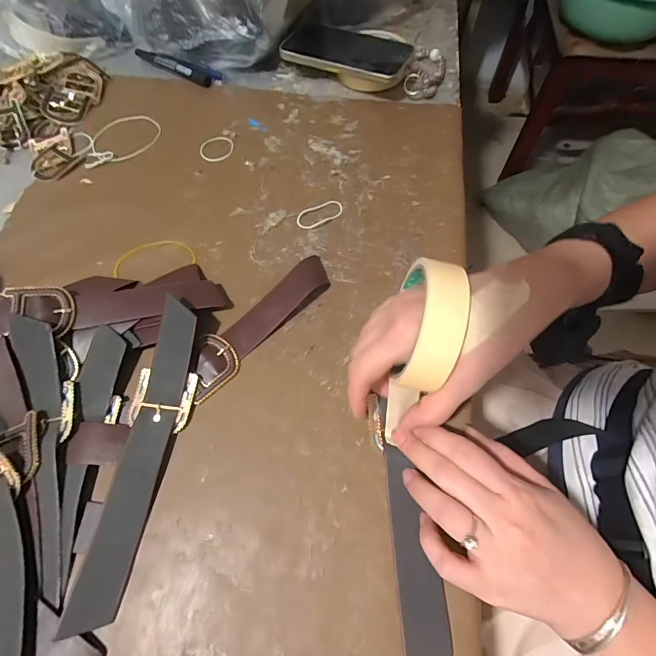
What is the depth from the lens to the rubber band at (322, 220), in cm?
38.6
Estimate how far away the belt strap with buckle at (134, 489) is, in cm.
27.3
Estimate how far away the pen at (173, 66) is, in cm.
49.5
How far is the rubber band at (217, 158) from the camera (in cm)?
43.4
